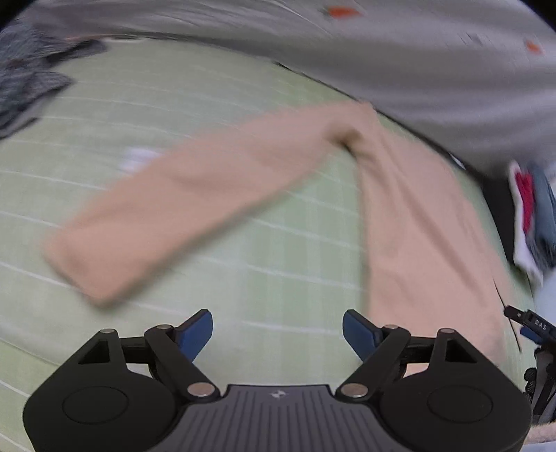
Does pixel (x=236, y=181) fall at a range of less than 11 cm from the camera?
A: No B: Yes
A: No
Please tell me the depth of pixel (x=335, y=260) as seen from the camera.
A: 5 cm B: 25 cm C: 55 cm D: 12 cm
B: 25 cm
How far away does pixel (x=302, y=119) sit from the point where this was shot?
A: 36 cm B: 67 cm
A: 36 cm
